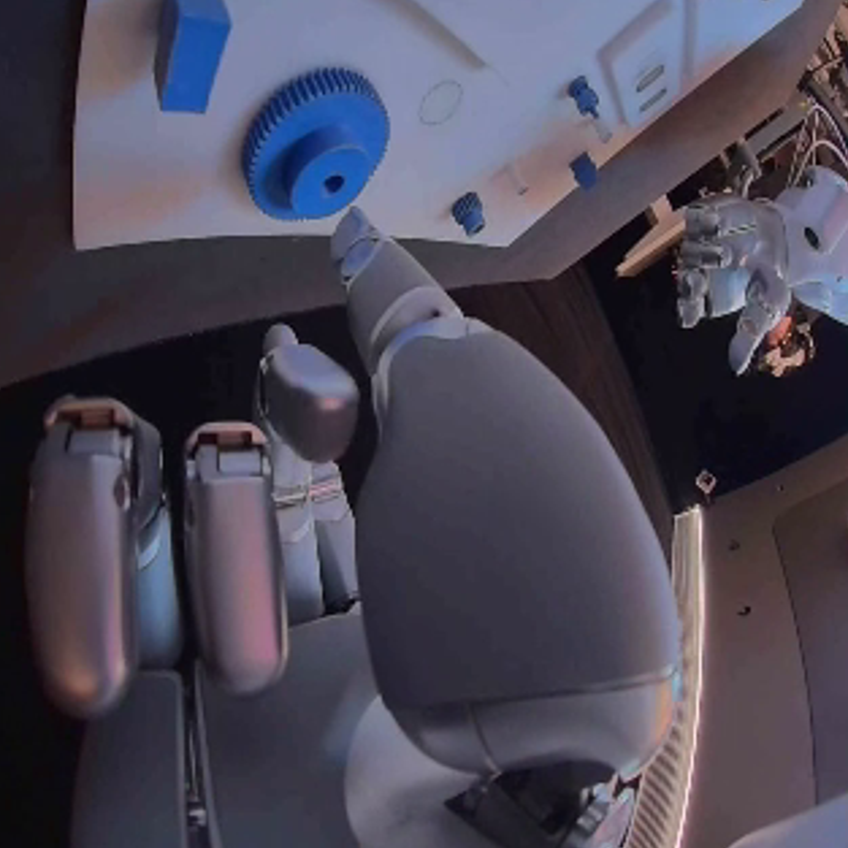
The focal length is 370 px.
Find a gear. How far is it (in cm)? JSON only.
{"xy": [312, 147], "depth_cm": 11.7}
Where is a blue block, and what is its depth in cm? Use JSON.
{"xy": [193, 36], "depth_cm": 5.7}
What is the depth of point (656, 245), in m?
1.269
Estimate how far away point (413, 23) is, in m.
0.104
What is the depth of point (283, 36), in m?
0.090
